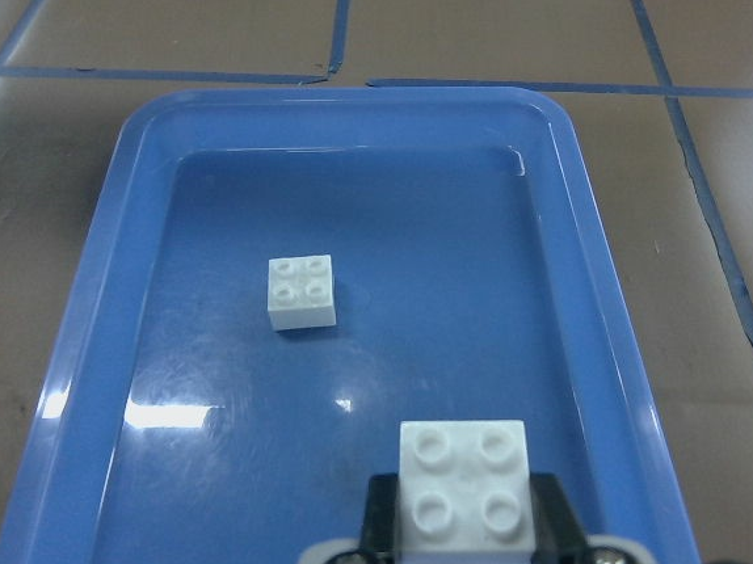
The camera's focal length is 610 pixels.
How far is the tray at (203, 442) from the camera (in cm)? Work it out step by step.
Actual size ≈ 26.4 cm
Edge pixels: (52, 354), (630, 327)
Size in pixels = √((630 − 52)² + (354 − 327)²) = 579 px
Depth = focal length × actual size ÷ size in pixels = 610 × 26.4 ÷ 579 = 27.8 cm
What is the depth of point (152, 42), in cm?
44.8
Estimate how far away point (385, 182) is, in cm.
37.5
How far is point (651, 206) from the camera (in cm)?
37.2
